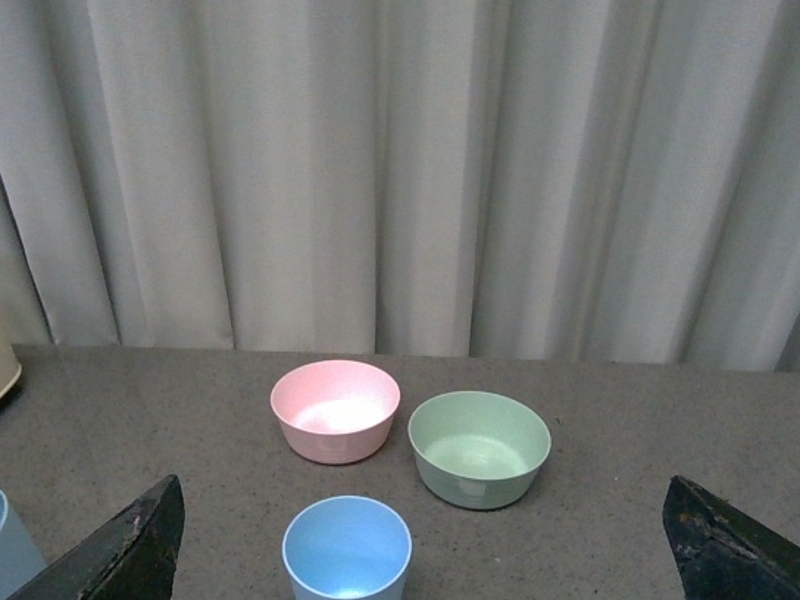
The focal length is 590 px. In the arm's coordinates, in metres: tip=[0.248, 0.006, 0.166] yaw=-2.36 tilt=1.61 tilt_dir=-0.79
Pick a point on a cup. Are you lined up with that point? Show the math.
Cup: at (349, 543)
Going straight down, the gripper lands: below the picture
Error right in the picture ≈ -0.025 m
Error up in the picture ≈ 0.216 m
Picture right, in the arm's axes = (cos(yaw), sin(yaw)) = (cos(-2.36), sin(-2.36)) = (-0.710, -0.704)
Picture up, in the arm's axes = (-sin(yaw), cos(yaw)) = (0.704, -0.710)
Move = error right · picture right + error up · picture up = -0.025 · (-0.710, -0.704) + 0.216 · (0.704, -0.710) = (0.170, -0.136) m
Goal = tip + move = (0.248, 0.006) + (0.170, -0.136) = (0.418, -0.130) m
Length of the move = √(0.170² + (-0.136)²) = 0.218 m
Lined up (within 0.02 m)? 0.218 ≥ 0.02, so no
